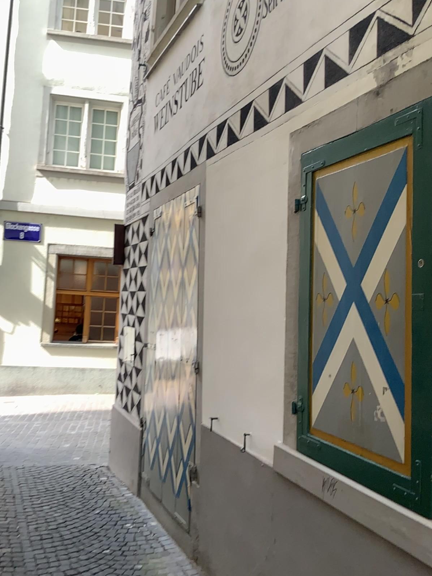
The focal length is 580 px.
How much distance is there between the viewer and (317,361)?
2.82 metres

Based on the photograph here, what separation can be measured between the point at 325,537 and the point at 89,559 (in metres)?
2.13

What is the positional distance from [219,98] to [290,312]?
1.87 metres

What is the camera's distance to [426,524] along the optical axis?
2040mm

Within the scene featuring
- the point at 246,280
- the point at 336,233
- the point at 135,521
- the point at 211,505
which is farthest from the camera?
the point at 135,521

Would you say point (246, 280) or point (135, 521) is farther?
point (135, 521)

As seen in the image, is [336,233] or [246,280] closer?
[336,233]

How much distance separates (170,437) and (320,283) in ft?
8.42

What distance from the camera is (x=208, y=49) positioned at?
176 inches

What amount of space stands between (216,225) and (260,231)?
709 mm

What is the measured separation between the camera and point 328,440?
271 centimetres

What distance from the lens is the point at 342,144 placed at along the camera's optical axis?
2.67m

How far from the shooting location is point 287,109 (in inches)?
124

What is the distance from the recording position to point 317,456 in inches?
110

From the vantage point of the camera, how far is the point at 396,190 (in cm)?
230

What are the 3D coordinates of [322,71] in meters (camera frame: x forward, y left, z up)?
(2.81, -0.52, 1.06)

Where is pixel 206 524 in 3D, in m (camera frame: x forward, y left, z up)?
(4.12, 0.07, -1.66)

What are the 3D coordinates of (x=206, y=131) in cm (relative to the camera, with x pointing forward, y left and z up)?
(438, 7, 120)

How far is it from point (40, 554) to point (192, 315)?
202 centimetres

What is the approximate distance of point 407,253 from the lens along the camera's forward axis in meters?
2.22

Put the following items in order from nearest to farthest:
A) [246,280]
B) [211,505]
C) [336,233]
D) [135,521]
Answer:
[336,233] < [246,280] < [211,505] < [135,521]

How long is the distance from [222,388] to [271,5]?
8.02ft
